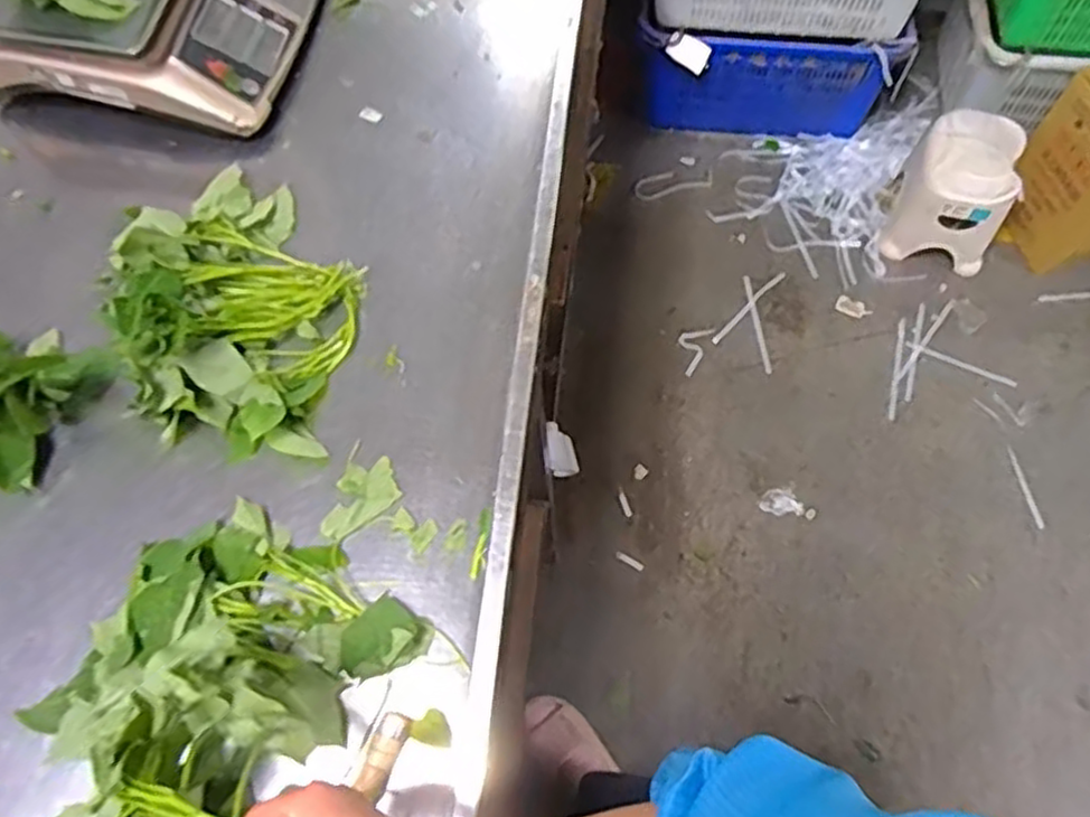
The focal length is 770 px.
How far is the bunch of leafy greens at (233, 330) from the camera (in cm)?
78.0
